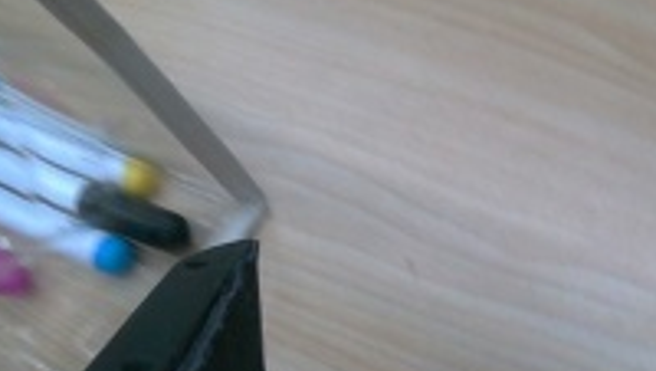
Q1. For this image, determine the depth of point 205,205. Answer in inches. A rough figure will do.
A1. 12

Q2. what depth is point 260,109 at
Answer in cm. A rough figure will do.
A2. 32

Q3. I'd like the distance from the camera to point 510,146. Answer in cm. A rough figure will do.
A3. 28

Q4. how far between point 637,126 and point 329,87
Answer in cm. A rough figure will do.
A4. 13

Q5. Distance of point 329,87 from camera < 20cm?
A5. No.

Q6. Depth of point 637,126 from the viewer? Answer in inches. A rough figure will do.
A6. 11

